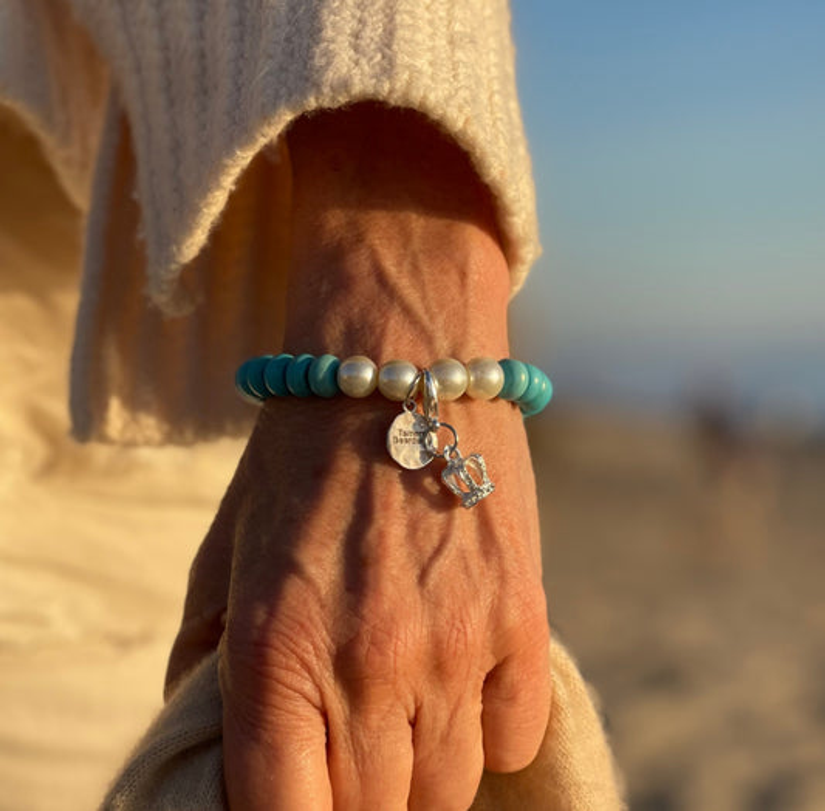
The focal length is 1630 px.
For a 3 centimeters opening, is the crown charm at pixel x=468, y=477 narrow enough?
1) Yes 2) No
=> 1
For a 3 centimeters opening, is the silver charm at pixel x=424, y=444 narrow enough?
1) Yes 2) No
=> 1
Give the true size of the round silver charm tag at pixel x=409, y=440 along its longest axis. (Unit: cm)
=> 1.4 centimeters
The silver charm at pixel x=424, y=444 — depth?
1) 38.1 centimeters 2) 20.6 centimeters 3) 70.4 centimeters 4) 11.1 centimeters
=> 1
